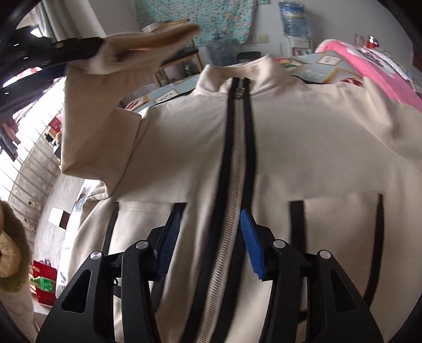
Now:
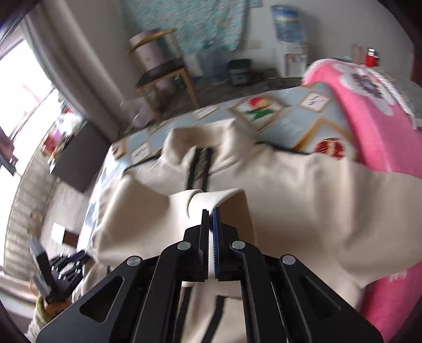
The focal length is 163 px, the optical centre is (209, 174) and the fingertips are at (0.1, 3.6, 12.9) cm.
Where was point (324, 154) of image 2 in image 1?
[349, 83]
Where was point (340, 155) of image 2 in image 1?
[360, 85]
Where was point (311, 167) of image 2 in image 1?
[341, 87]
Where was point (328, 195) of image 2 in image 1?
[363, 106]
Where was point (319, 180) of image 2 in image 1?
[351, 96]
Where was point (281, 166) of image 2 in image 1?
[314, 91]
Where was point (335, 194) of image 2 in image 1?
[368, 105]
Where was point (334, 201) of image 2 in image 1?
[369, 109]
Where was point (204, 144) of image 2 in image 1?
[240, 76]
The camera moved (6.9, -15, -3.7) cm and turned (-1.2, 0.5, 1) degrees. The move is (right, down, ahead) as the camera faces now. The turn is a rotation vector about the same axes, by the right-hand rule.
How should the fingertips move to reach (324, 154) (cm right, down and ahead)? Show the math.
In image 1: (349, 83)
Lens distortion: too large to triangulate
Estimated depth ≈ 23.2 cm
Right of the camera ≈ 20.4 cm
Down from the camera ≈ -3.6 cm
Offset = (right, down, depth) − fingertips = (20.4, -3.6, 23.2) − (0.1, 3.6, 12.9) = (20.3, -7.2, 10.3) cm
Would closing now pinch that exact spot? no
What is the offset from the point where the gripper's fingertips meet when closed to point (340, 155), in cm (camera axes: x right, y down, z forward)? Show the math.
In image 1: (360, 85)
Lens distortion: too large to triangulate
Estimated depth ≈ 21.2 cm
Right of the camera ≈ 22.6 cm
Down from the camera ≈ -3.2 cm
Offset = (right, down, depth) − fingertips = (22.6, -3.2, 21.2) − (0.1, 3.6, 12.9) = (22.5, -6.8, 8.3) cm
Would closing now pinch that exact spot? no
